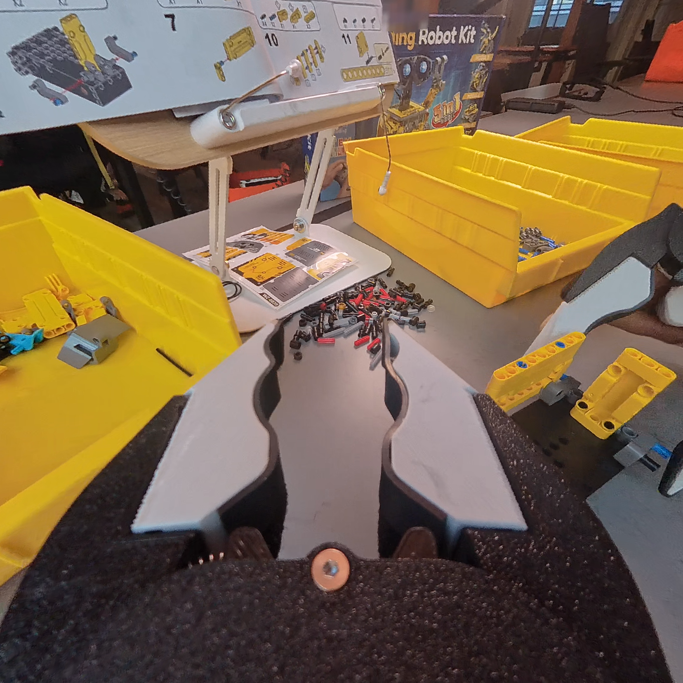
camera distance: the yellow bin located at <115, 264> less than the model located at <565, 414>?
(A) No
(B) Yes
A
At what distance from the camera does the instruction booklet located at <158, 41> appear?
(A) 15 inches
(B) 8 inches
B
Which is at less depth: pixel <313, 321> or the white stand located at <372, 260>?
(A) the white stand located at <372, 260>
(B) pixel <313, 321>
B
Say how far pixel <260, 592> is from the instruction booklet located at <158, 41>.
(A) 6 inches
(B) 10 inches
B
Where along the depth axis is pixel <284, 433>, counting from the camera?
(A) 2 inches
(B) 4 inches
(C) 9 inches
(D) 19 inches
C
